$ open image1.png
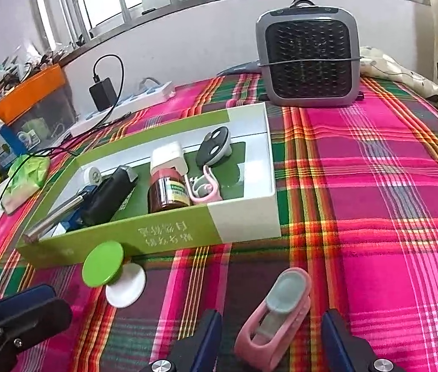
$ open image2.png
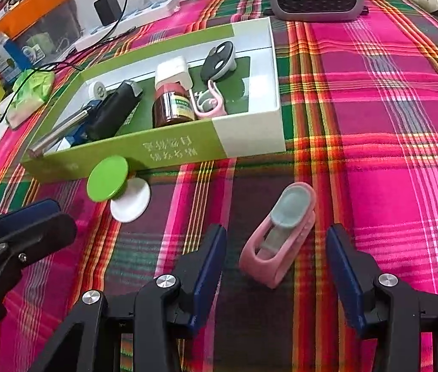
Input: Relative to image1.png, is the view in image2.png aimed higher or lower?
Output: Lower
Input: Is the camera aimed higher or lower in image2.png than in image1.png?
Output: Lower
